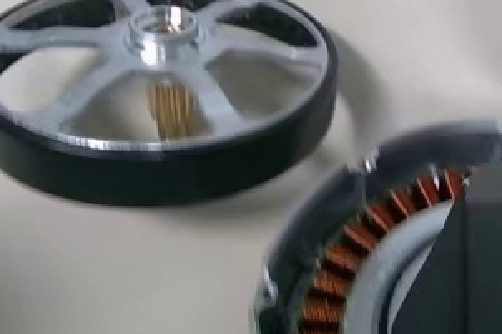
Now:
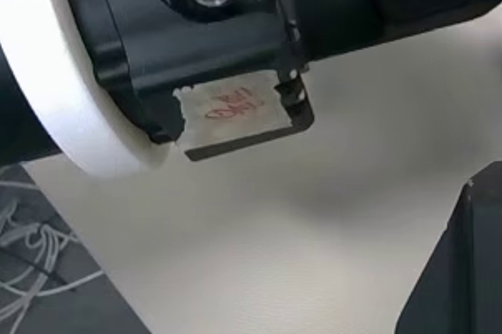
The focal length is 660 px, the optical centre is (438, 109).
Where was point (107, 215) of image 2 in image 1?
out of view
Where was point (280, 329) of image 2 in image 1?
out of view
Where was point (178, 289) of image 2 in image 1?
out of view
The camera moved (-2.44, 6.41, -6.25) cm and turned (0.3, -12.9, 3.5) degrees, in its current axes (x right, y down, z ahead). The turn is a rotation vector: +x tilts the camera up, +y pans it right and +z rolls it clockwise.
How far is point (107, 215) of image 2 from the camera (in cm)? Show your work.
Match in image 1: out of view, so can't triangulate
Depth ~ 18.8 cm
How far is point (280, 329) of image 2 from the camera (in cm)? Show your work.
Match in image 1: out of view, so can't triangulate
Depth ~ 16.0 cm
